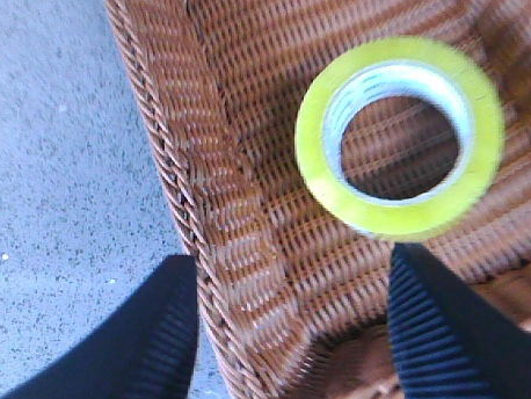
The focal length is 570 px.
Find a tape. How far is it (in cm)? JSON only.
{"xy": [401, 66], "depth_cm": 31.7}
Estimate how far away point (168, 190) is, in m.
0.325
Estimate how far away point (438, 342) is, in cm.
8.8
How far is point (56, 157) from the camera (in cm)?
42.4
